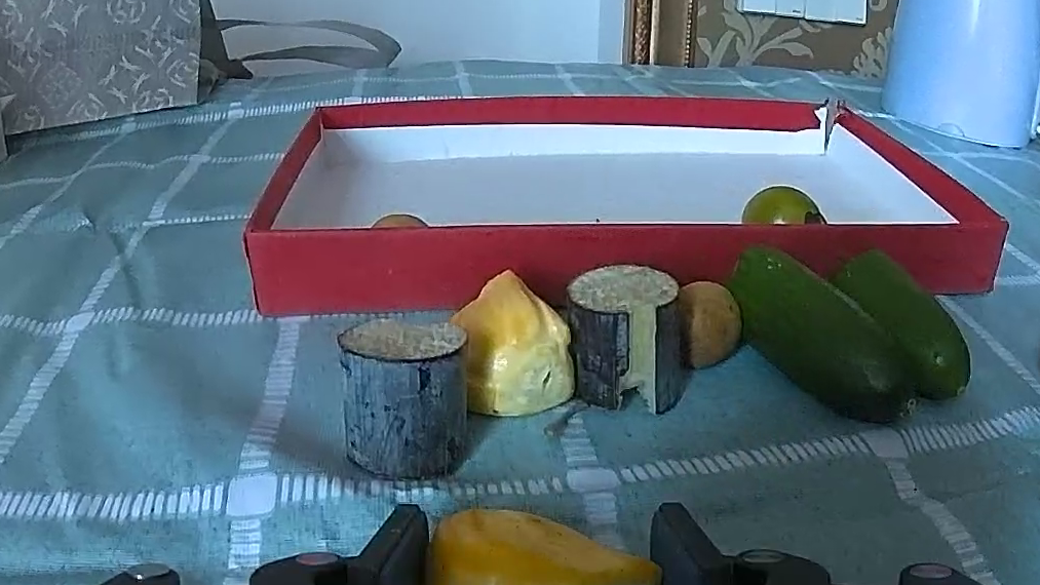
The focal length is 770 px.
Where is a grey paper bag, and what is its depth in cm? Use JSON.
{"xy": [65, 46], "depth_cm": 48.6}
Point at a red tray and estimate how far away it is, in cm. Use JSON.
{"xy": [513, 257], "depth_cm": 26.6}
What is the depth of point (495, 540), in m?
0.130
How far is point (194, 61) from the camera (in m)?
0.525
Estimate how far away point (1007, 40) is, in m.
0.536
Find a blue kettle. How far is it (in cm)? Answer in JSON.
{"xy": [983, 7], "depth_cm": 53.2}
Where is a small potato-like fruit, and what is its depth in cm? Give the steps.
Location: (709, 322)
Edges: (705, 280), (716, 364)
Apparent span = sqrt((716 - 705)**2 + (364 - 280)**2) = 85 px
Actual span ~ 2.7 cm
Distance = focal length * actual span / apparent span = 770 * 2.7 / 85 = 24.5 cm
